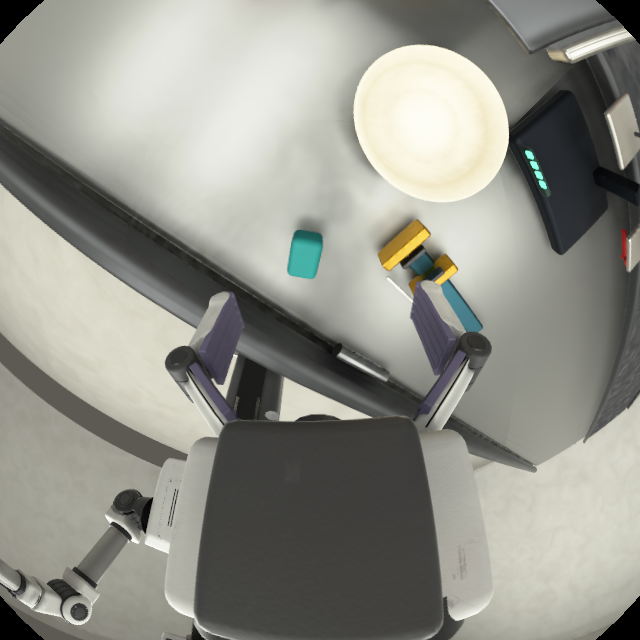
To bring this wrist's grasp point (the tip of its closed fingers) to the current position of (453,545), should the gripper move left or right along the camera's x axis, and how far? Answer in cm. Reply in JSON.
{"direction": "right", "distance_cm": 2.3}

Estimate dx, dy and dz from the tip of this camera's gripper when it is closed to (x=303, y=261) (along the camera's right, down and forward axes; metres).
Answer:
(-0.018, -0.046, 0.100)

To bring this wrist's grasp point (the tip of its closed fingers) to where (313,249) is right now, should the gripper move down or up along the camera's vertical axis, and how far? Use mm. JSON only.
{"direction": "up", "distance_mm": 56}

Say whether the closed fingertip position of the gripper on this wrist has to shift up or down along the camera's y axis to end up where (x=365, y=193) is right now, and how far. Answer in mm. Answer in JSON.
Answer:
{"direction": "up", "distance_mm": 112}

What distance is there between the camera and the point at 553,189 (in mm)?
167

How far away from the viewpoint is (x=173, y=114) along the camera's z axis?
158mm

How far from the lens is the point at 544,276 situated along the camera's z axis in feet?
0.880

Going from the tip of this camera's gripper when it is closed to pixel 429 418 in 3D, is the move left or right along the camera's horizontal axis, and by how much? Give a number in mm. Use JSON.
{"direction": "right", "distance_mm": 33}

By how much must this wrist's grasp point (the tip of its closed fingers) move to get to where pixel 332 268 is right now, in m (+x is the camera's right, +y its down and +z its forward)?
(0.011, -0.048, 0.140)

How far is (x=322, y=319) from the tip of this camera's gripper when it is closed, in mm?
188

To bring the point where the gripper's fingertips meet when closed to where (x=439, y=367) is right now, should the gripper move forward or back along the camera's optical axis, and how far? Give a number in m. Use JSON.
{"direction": "back", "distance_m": 0.033}

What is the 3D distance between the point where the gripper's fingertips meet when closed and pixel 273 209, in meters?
0.147

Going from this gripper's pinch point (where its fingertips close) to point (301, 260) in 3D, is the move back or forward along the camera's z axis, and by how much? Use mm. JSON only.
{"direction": "forward", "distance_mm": 99}

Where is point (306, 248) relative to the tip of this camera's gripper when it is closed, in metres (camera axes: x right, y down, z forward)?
(-0.015, -0.056, 0.091)

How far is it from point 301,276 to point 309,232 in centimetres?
4.4

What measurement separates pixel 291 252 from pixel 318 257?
2.6 centimetres

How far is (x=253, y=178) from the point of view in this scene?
0.210 metres

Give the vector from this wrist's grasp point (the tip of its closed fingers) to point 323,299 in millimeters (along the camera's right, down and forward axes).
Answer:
(1, -15, 168)

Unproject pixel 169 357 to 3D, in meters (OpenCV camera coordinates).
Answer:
(-0.064, 0.016, 0.094)
